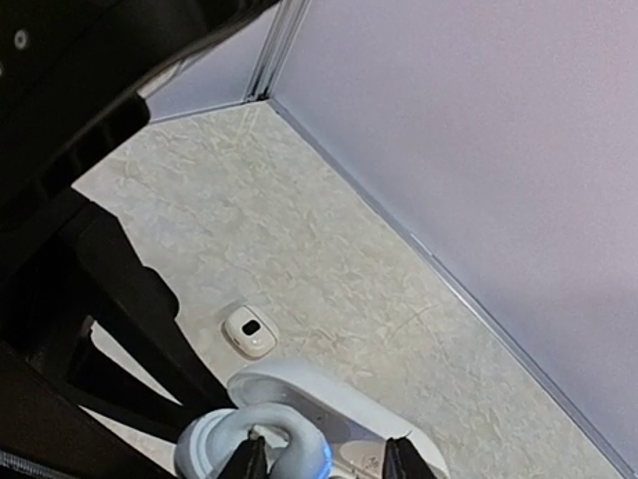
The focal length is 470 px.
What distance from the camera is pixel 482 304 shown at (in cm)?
65.5

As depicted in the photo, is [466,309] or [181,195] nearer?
[181,195]

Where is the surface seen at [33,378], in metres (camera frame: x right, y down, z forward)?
(-0.053, 0.027, 0.075)

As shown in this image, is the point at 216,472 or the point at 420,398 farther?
the point at 420,398

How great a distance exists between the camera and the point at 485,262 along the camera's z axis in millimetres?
630

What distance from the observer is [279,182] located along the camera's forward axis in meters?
0.645

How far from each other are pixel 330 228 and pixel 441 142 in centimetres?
19.0

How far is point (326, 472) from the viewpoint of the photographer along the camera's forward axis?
93mm

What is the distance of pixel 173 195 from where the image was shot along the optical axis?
55.6cm

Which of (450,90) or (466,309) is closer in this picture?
(450,90)

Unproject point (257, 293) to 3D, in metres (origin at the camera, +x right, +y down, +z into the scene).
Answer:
(-0.067, 0.059, 0.513)

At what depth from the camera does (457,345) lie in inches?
22.65

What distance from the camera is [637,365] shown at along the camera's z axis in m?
0.514

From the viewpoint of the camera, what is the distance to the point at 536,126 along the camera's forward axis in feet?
1.700

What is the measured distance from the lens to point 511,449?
1.634 ft

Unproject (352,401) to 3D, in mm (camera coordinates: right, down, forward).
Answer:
(8, 38, 107)

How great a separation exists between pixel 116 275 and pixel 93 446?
0.041 m

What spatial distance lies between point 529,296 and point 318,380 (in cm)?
57.3

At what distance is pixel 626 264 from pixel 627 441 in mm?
284

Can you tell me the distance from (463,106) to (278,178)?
0.885 feet

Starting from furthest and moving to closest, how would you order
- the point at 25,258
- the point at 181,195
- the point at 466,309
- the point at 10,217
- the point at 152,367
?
the point at 466,309 > the point at 181,195 > the point at 152,367 > the point at 25,258 > the point at 10,217

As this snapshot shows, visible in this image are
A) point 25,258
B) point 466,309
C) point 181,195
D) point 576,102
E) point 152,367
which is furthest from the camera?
point 466,309

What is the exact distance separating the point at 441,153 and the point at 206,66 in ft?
1.232
